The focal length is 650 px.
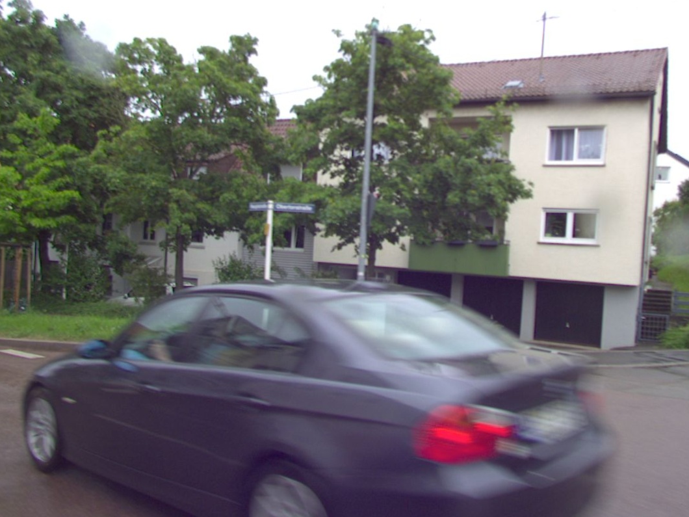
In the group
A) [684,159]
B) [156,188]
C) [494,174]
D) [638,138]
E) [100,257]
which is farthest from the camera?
[684,159]

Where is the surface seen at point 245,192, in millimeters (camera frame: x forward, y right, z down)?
(18713, -2828, -1828)

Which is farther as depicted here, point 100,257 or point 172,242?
point 100,257

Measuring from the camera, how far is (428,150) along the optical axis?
17.1m

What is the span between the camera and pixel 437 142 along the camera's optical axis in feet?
56.1

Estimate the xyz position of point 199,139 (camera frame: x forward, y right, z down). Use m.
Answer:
(18.20, -4.00, -3.23)

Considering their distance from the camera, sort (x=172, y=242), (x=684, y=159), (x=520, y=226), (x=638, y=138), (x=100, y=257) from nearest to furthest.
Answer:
(x=638, y=138) → (x=520, y=226) → (x=172, y=242) → (x=100, y=257) → (x=684, y=159)

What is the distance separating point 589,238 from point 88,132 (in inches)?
740

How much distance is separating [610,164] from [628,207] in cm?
150

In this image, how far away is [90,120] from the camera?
24324 mm

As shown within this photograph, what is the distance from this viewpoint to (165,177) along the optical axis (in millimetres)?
18566

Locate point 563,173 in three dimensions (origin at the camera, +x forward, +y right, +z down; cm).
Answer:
(2204, 752, -283)

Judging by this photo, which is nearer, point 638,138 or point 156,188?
point 156,188

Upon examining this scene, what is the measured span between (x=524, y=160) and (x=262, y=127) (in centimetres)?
920

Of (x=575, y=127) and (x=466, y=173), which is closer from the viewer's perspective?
(x=466, y=173)

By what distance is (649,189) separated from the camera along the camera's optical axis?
21427 millimetres

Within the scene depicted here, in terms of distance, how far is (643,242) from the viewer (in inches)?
840

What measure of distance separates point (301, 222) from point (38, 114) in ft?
34.3

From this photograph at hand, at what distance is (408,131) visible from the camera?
18396mm

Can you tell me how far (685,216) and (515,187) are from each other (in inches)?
892

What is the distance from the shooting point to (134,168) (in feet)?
63.3

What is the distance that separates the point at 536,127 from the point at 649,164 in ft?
12.7

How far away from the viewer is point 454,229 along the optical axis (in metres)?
17.5
